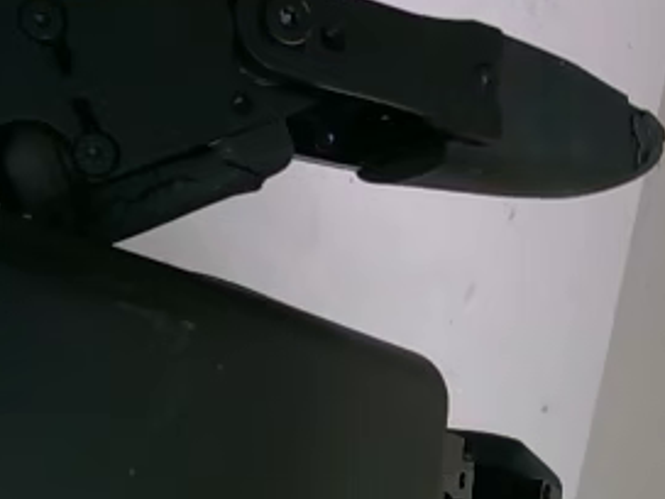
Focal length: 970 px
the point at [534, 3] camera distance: 49 cm
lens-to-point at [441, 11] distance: 42 cm
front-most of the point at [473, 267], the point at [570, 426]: the point at [473, 267]
